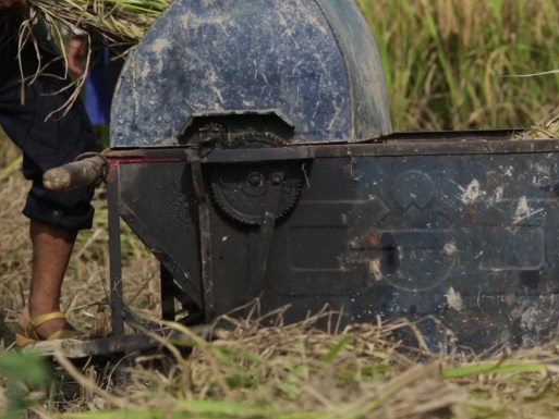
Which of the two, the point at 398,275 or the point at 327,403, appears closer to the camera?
the point at 327,403

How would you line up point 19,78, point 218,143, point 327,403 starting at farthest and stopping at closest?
1. point 19,78
2. point 218,143
3. point 327,403

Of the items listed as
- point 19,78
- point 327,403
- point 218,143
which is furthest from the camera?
point 19,78

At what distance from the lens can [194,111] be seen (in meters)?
6.14

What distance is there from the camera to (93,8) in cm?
683

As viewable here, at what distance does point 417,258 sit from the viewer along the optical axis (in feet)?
20.2

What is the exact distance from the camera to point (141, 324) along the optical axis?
650cm

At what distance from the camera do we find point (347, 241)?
20.2ft

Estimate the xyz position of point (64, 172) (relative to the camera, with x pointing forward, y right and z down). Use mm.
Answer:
(5772, -483, -83)

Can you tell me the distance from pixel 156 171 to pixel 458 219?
741 millimetres

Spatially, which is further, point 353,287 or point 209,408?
point 353,287

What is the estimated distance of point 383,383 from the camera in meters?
4.94

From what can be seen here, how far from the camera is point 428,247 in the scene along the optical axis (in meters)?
6.13

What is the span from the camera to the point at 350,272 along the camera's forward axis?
6.18 meters

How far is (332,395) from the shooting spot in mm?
4736

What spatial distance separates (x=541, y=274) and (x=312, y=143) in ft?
2.09

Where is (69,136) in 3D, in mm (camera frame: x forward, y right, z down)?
(7240, -593, -206)

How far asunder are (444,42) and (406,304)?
5677 millimetres

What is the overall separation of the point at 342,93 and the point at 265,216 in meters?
0.35

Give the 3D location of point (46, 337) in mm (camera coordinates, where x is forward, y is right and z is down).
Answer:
(7336, -666, 367)

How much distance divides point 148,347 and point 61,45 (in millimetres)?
1010

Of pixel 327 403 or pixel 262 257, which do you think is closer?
pixel 327 403

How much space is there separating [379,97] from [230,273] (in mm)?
811
